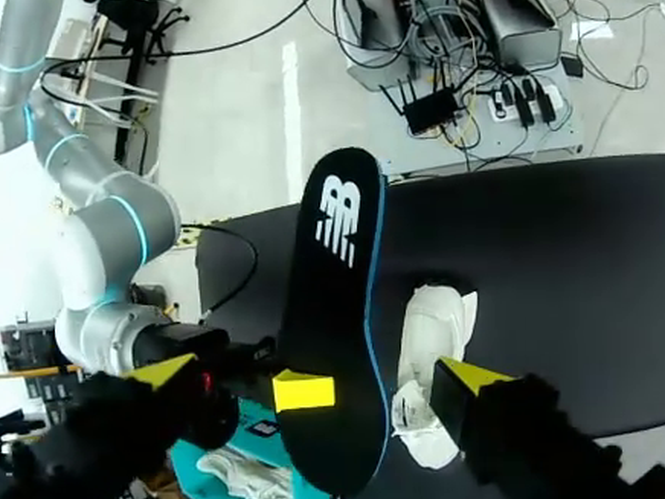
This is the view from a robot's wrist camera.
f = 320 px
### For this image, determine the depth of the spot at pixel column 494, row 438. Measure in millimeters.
~59 mm.

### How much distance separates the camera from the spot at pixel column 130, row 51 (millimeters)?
~2405 mm.

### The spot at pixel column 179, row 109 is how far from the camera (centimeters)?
~219.3 cm.

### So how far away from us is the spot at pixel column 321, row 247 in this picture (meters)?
~0.212 m.

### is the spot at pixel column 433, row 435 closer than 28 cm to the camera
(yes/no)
No.

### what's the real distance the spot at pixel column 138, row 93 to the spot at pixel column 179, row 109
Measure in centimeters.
~73.8 cm.

